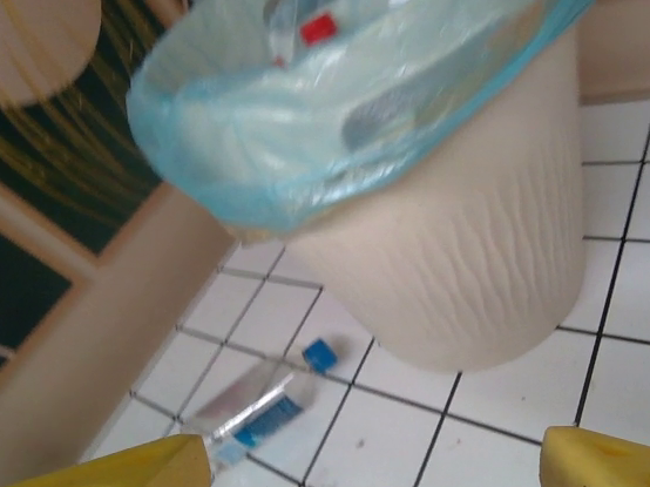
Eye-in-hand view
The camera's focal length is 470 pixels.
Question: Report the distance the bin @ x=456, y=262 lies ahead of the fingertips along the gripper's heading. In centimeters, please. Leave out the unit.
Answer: 18.8

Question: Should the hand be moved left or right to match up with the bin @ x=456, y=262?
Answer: right

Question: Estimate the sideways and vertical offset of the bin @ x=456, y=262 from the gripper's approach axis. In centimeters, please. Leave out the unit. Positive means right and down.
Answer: (5.5, 4.1)

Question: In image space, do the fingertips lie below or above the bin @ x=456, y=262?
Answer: below

